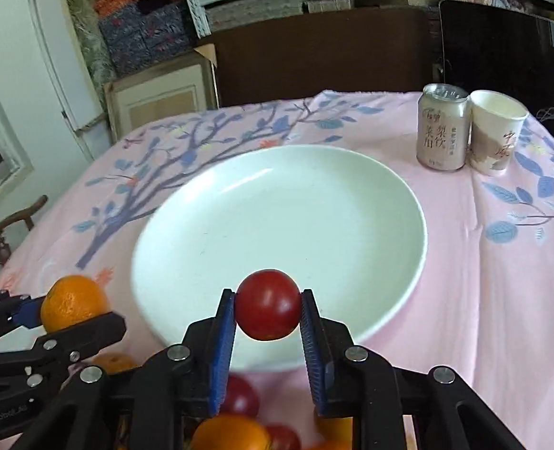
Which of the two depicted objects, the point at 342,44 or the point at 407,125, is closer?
the point at 407,125

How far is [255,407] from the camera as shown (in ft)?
0.49

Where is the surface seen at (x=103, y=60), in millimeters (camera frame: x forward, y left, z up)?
(1180, 919, 881)

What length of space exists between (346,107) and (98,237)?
17.09 inches

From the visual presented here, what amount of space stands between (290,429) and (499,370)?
0.476ft

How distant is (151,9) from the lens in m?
1.06

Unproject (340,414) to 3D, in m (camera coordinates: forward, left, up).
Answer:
(0.062, -0.017, -0.048)

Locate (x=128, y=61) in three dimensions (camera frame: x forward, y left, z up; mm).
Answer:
(1209, 762, 850)

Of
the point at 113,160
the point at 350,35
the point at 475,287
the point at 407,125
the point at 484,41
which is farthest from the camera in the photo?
the point at 350,35

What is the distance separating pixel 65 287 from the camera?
0.431 ft

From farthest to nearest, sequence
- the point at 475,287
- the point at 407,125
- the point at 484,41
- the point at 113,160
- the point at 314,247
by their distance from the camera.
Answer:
the point at 484,41 > the point at 113,160 > the point at 407,125 > the point at 314,247 > the point at 475,287

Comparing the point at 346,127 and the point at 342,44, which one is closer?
the point at 346,127

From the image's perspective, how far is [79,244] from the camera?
34.7 cm

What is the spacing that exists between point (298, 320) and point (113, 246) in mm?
300

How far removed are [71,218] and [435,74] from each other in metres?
1.13

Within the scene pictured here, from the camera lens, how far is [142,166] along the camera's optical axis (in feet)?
1.53

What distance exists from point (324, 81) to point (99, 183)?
2.795ft

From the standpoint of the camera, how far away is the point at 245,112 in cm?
52.4

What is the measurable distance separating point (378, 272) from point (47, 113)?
1476 millimetres

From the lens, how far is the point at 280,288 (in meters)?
0.11

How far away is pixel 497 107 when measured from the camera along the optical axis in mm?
249

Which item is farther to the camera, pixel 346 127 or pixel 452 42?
pixel 452 42

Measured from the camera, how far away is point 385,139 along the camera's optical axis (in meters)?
0.37
